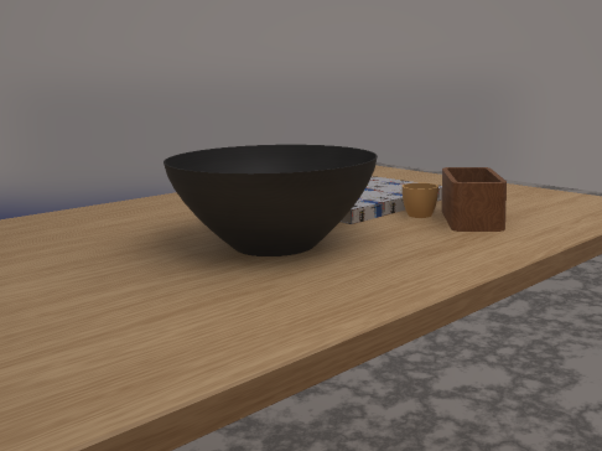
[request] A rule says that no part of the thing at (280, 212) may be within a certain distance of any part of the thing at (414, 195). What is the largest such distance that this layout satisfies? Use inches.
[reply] 4.4 inches
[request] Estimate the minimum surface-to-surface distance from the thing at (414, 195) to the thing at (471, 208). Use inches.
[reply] 0.3 inches
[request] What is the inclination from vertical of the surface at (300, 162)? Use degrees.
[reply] 24°
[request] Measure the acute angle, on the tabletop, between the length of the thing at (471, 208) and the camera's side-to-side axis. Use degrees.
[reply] 84°
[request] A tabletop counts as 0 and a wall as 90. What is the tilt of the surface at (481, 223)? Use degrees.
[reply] 90°
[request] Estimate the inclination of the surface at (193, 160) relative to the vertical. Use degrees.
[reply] 15°
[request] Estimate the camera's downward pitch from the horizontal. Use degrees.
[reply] 14°
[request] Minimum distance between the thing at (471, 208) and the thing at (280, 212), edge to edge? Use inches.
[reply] 4.7 inches
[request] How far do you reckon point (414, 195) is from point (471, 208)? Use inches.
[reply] 4.1 inches
